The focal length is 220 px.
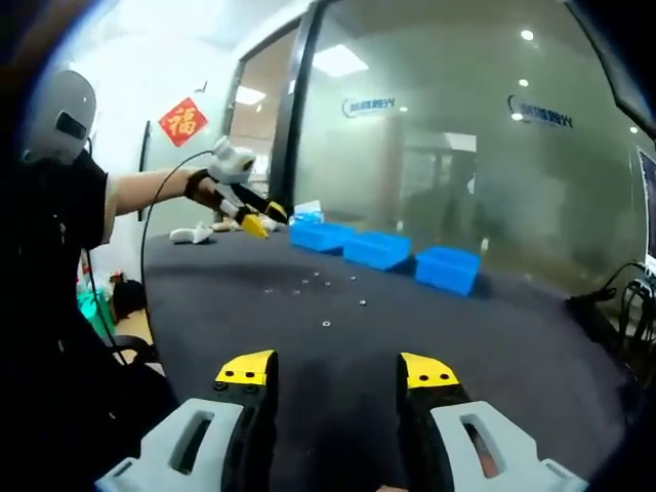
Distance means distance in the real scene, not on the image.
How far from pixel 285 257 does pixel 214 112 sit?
1750mm

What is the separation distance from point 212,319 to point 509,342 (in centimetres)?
36.4

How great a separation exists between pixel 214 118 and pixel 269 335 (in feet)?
6.363

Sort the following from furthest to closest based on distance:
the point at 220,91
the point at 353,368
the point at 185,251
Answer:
the point at 220,91
the point at 185,251
the point at 353,368

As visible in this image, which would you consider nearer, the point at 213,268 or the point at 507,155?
the point at 213,268

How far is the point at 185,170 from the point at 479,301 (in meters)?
0.584

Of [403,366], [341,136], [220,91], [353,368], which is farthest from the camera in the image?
[220,91]

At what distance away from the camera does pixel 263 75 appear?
4.331 ft

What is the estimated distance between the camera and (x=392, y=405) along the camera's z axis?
0.130 meters

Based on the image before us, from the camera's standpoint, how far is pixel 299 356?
180 mm

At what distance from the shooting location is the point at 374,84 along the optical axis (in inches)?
26.14

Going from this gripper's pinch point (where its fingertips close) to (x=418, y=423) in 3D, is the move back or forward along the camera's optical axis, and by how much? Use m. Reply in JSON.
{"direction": "back", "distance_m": 0.077}

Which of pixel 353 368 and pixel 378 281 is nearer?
pixel 353 368

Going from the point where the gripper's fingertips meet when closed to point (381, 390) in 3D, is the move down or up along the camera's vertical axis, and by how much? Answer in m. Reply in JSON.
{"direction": "down", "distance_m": 0.054}

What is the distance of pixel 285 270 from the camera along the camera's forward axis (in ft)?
1.307

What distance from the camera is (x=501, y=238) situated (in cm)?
51.2

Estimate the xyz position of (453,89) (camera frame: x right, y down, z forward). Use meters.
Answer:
(0.384, -0.546, 0.493)

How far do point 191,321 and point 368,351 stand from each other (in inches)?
7.79

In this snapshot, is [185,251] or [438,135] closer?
[185,251]

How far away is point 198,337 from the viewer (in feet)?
0.573

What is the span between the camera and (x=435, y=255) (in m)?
0.472

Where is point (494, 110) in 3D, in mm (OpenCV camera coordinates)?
(485, -445, 430)

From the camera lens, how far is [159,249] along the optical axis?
0.424m

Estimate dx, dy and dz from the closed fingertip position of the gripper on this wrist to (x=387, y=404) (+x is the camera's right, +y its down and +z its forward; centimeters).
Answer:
(2.6, 5.8, 0.4)

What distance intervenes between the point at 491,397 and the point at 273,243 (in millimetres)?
584

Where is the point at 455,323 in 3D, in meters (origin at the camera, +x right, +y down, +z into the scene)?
(0.157, 0.094, 0.250)

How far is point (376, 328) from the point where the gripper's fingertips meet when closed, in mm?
119
